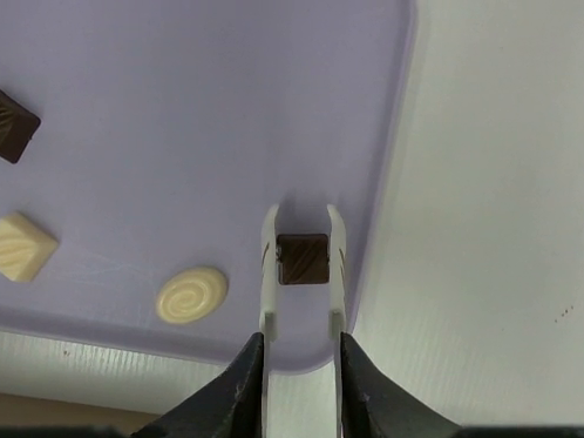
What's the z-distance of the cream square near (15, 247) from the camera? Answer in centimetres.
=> 22.2
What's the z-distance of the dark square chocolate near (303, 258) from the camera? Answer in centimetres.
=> 23.1
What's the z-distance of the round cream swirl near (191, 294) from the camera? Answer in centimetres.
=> 23.4
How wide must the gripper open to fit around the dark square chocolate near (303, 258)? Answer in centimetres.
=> 2.5
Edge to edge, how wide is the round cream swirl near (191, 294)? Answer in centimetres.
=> 2.7
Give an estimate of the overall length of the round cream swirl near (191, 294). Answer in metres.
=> 0.040
